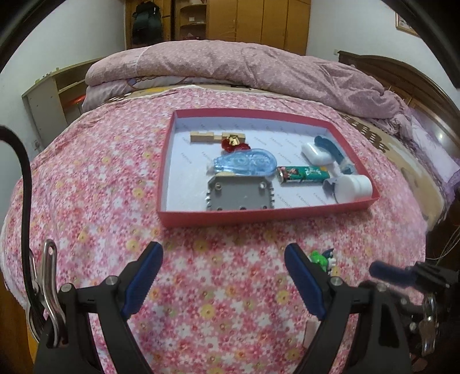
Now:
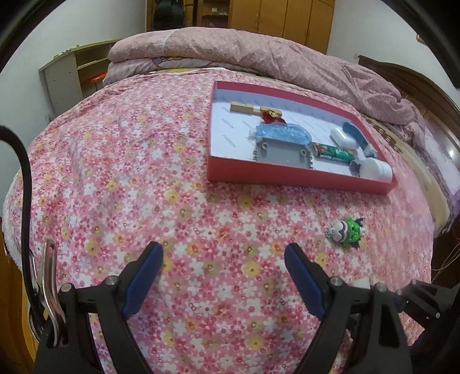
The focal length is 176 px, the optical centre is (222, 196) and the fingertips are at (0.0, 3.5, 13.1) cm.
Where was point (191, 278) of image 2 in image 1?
[154, 320]
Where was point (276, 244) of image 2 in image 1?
[231, 287]
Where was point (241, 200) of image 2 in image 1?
[197, 245]
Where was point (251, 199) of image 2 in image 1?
[207, 243]
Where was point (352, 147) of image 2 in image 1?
[327, 162]
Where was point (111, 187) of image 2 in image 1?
[82, 239]
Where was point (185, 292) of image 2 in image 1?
[150, 331]
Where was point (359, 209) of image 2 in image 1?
[333, 234]
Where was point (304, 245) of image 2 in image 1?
[262, 285]
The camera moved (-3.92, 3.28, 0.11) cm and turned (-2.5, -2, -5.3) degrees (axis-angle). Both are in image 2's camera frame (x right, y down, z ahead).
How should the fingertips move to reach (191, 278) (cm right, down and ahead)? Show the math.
Same point in image 1: (154, 320)
Lens distortion: too large to triangulate
Estimated depth: about 11.9 cm
Right of the camera: about -2.3 cm
Down from the camera: about 6.1 cm
From the fingertips = (right, down, depth) - fingertips = (-2.3, 6.1, 11.9) - (0.0, 3.5, 13.1) = (-2.3, 2.6, -1.2) cm
If I closed now, would that point be between the fingertips? no
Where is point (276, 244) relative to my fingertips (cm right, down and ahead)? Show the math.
Same point in image 1: (231, 287)
Lens distortion: large, but it has little effect on this depth
With the camera's turn undone = (231, 287) rotated by (2.5, 2, 5.3) degrees = (229, 278)
Parallax in x = 229 - 276 = -47 px
Pixels from centre = 229 - 222 = 7 px
Depth = (focal length * move right - pixels from centre * move ahead) / parallax = (176 * (-3.92) - 7 * 0.11) / (-47) = (-689.92 - 0.77) / (-47) = -690.69 / (-47) = 14.7 cm
Right of the camera: about 4.8 cm
Down from the camera: about 4.2 cm
From the fingertips = (right, down, depth) - fingertips = (4.8, 4.2, 14.7) - (0.0, 3.5, 13.1) = (4.8, 0.7, 1.6) cm
If I closed now, would that point be between the fingertips? maybe
